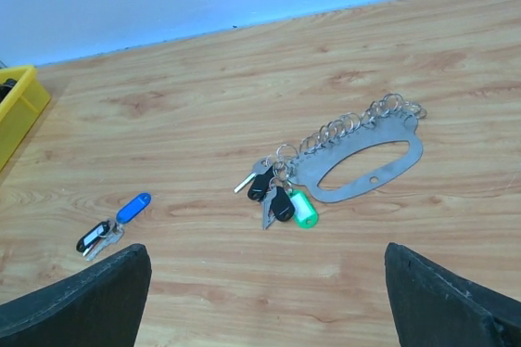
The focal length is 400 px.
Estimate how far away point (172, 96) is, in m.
0.593
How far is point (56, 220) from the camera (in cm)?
52.3
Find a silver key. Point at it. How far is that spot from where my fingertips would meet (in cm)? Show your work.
Where the fingertips would meet: pixel (251, 252), depth ~ 14.9 cm
Silver key: pixel (117, 231), depth ~ 47.3 cm
Ahead = object depth - fingertip depth = 47.3 - 14.9 = 32.4 cm
Right of the fingertips ~ -17.3 cm
Down from the fingertips ~ 1.5 cm
Total distance = sqrt(ahead**2 + right**2 + down**2) = sqrt(32.4**2 + (-17.3)**2 + 1.5**2) = 36.8 cm
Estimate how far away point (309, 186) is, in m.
0.420
